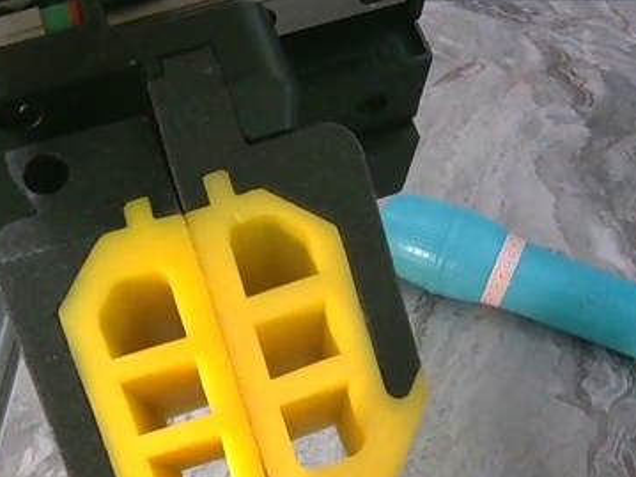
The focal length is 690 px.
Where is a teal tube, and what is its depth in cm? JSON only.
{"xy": [445, 247], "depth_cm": 33.0}
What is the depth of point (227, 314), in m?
0.09
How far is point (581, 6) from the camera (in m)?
0.57
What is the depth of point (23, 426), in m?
0.30
